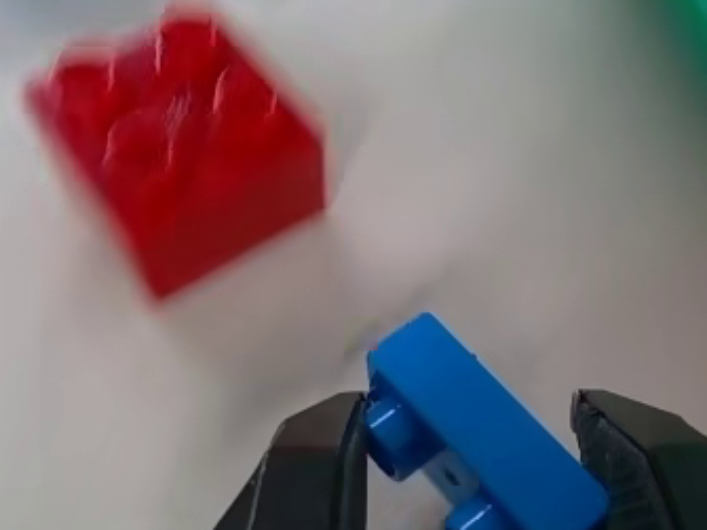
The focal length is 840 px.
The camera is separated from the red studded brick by 11.3 cm.
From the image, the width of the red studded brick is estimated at 2.9 cm.
